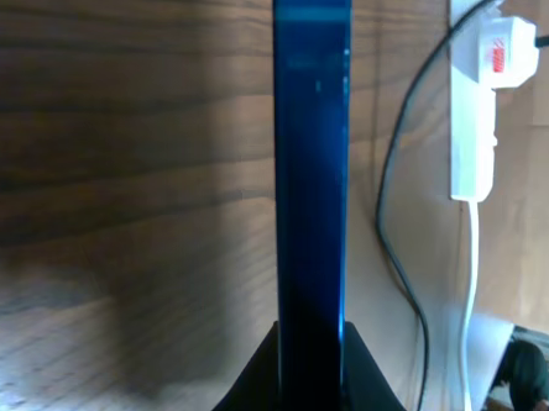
Query: Check the photo: how much farther is the spot at (366, 282) than the spot at (241, 293)? Use millimetres.
Result: 83
Query: From this vantage point, how far off is the spot at (93, 99)? Use millimetres.
Result: 113
Query: Estimate how far the spot at (351, 193) lies from the spot at (268, 136) in the physical scene. Use millimetres.
Result: 75
Query: Along the viewing direction, how far away is the spot at (496, 104)? Use millimetres.
Result: 456
Query: Can you tell how far the spot at (139, 128) is from the camera? Use millimetres.
Result: 124
